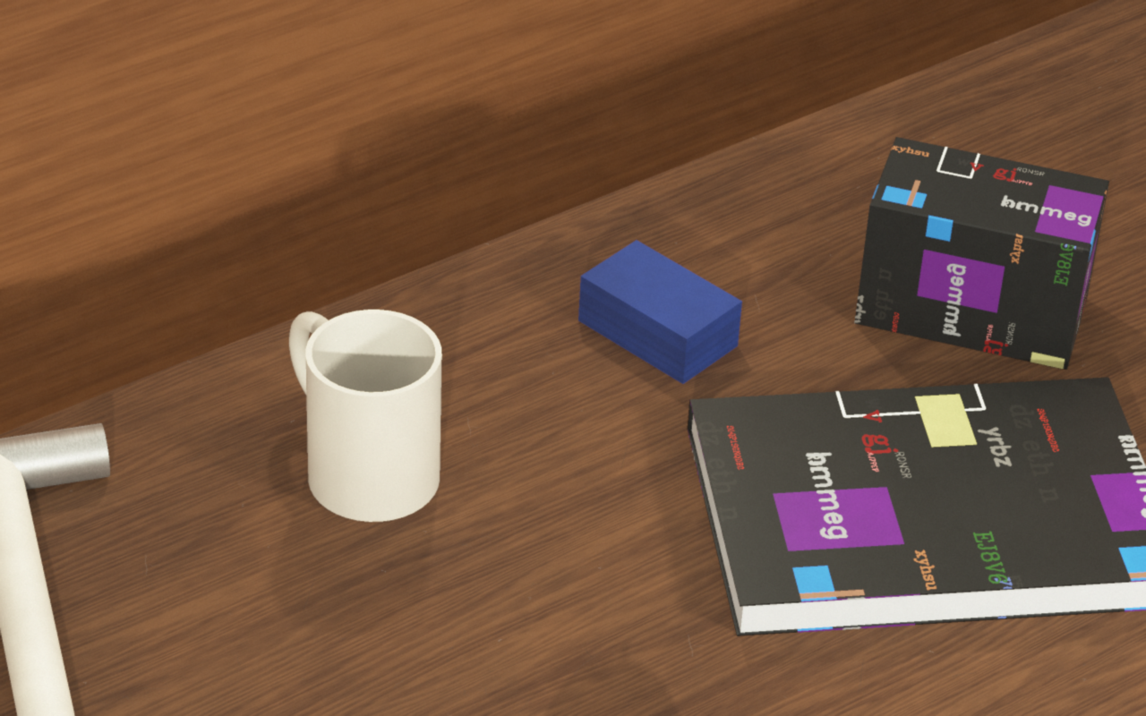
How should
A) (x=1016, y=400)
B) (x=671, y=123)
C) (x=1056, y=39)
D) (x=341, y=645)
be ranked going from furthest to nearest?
(x=671, y=123), (x=1056, y=39), (x=1016, y=400), (x=341, y=645)

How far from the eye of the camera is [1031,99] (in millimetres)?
1796

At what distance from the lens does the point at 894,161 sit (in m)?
1.60

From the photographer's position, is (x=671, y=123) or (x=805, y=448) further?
(x=671, y=123)

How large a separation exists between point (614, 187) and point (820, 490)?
65.0 cm

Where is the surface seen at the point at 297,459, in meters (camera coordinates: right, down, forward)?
(-0.139, 0.051, 1.522)

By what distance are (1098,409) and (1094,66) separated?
35.0cm

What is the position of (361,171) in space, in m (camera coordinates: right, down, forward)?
(-0.137, -0.121, 1.947)

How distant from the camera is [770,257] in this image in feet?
5.47

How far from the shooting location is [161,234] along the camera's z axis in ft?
6.14

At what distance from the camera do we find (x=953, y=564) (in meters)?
1.45

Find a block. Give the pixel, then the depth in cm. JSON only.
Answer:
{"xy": [660, 311], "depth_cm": 157.7}

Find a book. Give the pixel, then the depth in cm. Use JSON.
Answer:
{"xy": [923, 504], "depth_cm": 148.4}

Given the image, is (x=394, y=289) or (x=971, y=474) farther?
(x=394, y=289)

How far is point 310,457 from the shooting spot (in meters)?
1.49

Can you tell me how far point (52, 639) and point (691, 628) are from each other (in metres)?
0.30

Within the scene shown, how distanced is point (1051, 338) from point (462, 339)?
312 mm

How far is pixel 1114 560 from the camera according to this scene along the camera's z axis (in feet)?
4.79

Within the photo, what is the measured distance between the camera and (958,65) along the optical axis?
182.1cm
